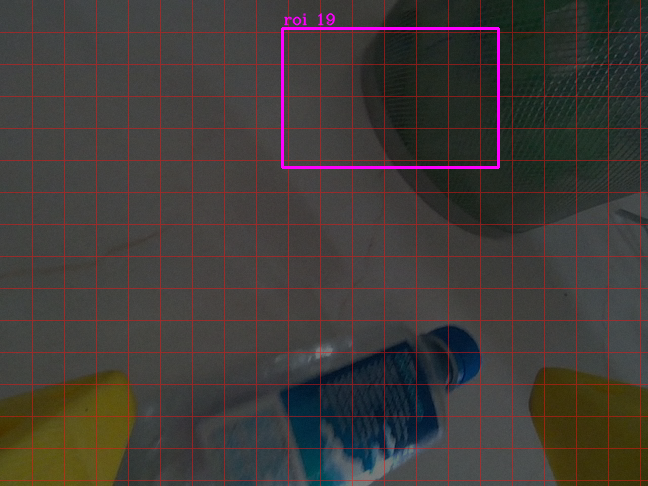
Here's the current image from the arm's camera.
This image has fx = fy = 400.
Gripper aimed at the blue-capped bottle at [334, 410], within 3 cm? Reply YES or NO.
NO

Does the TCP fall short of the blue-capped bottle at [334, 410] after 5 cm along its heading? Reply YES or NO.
NO

